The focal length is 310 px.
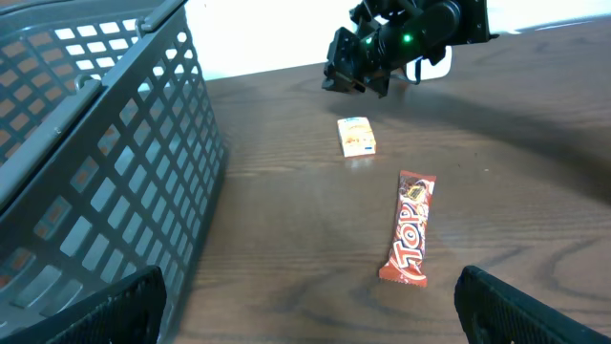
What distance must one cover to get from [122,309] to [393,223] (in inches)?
15.08

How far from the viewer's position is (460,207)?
425mm

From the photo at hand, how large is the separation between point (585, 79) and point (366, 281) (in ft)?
1.87

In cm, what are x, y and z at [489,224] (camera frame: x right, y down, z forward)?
(23.7, 6.8, 40.3)

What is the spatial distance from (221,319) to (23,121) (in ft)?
1.21

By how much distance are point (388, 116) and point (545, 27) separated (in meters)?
0.48

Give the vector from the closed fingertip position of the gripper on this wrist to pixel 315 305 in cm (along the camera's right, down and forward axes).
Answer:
(1.0, 12.3, 26.9)

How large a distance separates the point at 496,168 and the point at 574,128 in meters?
0.16

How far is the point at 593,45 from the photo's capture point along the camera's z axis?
63.4 cm

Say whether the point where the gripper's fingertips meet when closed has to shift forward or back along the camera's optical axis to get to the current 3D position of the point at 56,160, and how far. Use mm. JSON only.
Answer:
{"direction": "forward", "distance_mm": 89}

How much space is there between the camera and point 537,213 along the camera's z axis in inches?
15.87

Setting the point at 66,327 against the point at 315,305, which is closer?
the point at 66,327

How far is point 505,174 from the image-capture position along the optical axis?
452 millimetres

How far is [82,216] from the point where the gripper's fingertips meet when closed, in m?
0.19

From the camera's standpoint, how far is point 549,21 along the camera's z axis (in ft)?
2.29

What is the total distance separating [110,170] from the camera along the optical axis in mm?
235

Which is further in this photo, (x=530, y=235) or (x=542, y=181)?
(x=542, y=181)

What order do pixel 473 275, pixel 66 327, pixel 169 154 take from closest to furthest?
pixel 66 327 < pixel 473 275 < pixel 169 154

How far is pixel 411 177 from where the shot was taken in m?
0.47

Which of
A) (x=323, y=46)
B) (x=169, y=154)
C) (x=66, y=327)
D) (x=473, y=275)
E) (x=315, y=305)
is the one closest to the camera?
(x=66, y=327)

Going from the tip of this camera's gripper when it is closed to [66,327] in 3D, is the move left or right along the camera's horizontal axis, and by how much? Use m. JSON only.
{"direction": "left", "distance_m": 0.048}

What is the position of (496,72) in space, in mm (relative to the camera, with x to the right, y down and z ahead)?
(382, -202, 621)

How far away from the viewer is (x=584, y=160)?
1.473 ft

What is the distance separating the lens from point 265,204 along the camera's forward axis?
476 mm

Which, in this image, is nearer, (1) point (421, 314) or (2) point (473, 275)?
(2) point (473, 275)

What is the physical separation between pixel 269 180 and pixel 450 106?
1.171 ft

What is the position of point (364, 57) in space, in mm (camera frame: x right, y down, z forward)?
(72, -148, 399)
